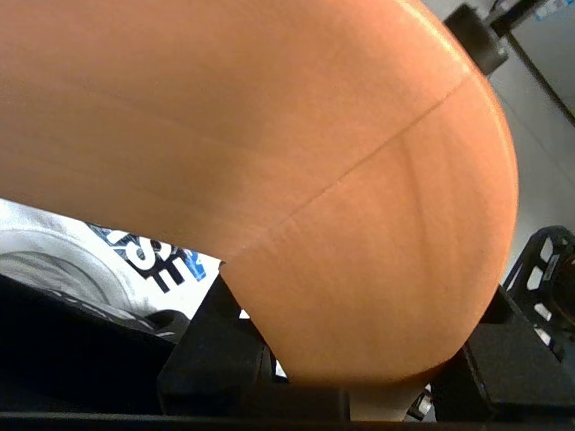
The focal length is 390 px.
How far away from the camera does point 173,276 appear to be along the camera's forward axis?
433 mm

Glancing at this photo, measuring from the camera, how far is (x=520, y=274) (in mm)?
482

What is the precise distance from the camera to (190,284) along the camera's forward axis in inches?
17.27

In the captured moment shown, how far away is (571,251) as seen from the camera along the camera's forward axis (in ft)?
1.529
